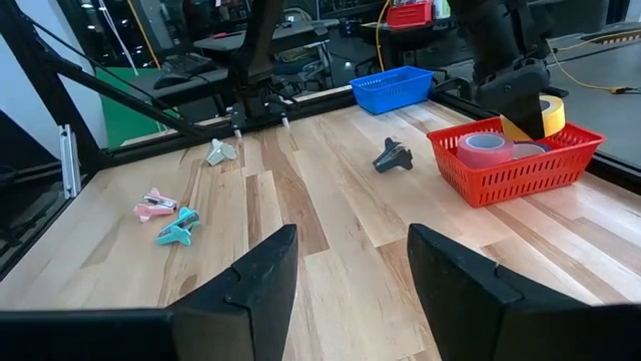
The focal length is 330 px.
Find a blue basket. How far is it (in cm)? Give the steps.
Pixel: (393, 89)
Opposite edges: (356, 99), (431, 79)
Span in pixels = √((431 − 356)² + (99 − 79)²) = 78 px
True span ≈ 16.0 cm
Distance from the camera = focal length × true span / span in pixels = 330 × 16.0 / 78 = 67.7 cm
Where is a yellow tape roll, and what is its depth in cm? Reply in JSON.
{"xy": [553, 108], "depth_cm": 34.1}
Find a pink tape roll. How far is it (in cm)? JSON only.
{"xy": [486, 148], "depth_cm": 36.5}
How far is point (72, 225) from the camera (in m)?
0.503
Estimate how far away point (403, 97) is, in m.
0.675
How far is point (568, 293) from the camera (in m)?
0.253
